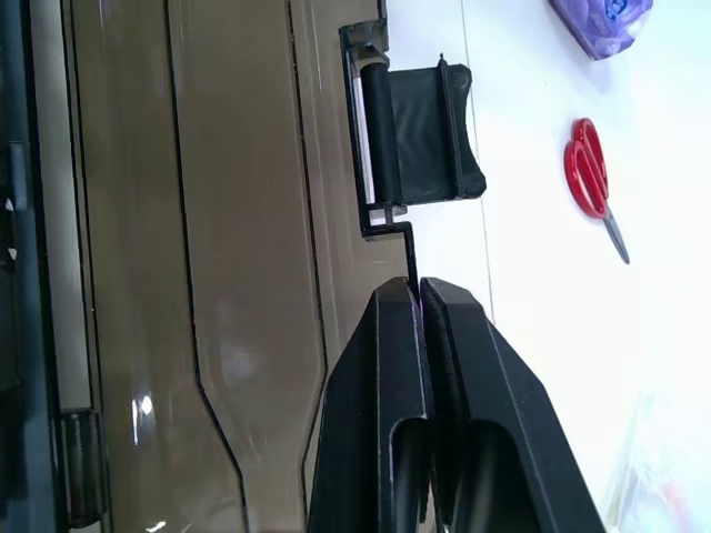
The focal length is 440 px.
pixel column 407, row 116 range from camera ... 4 inches
pixel column 598, row 221 range from camera ... 17 inches
pixel column 467, row 83 range from camera ... 4 inches
pixel column 380, row 292 range from camera ... 3 inches
pixel column 42, row 295 range from camera ... 4 inches
dist pixel column 467, row 83 to pixel column 42, row 295 ... 5 inches
distance pixel column 598, row 221 to pixel column 380, row 292 ... 17 inches
point-to-point distance pixel column 407, row 116–pixel column 541, row 404 ... 3 inches
